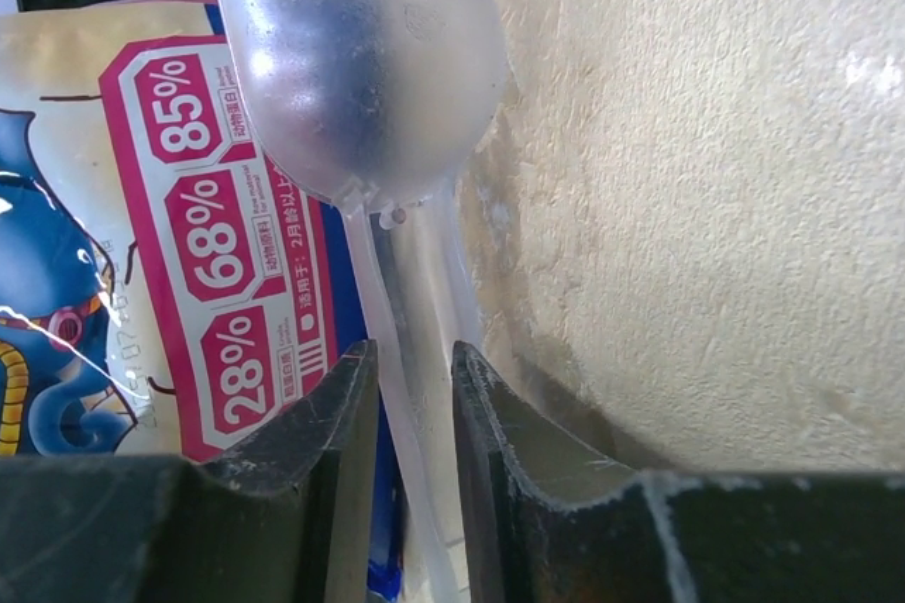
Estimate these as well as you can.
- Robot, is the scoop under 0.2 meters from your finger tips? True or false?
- true
